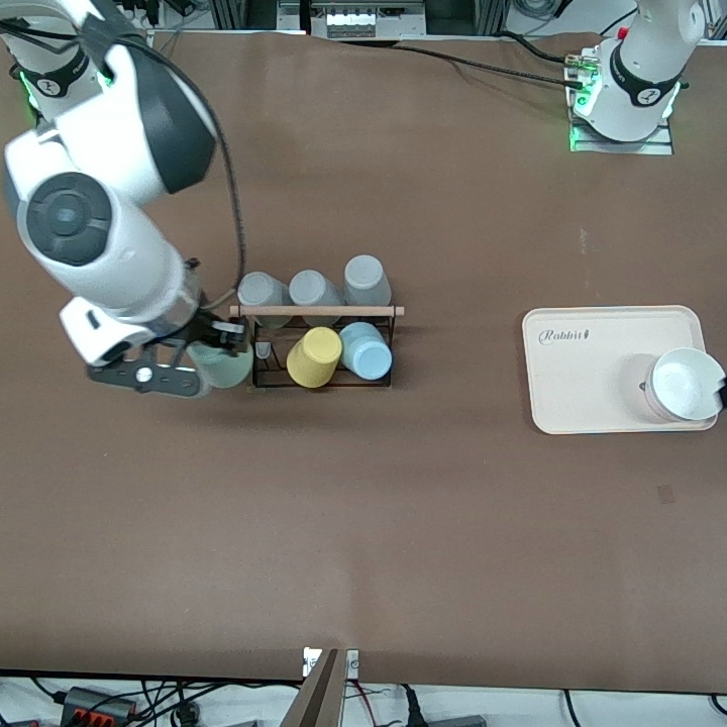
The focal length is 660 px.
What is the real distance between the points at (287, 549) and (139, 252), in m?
0.635
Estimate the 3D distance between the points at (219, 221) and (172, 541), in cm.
57.2
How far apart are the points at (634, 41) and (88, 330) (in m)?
0.995
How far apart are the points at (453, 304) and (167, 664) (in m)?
0.733
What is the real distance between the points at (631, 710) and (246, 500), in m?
0.644
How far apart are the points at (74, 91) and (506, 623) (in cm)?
116.4
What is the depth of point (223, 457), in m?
1.067
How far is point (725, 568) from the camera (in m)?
1.011
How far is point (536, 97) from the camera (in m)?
1.296
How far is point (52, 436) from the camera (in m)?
1.079
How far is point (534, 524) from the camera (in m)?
1.033
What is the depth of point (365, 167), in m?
1.233
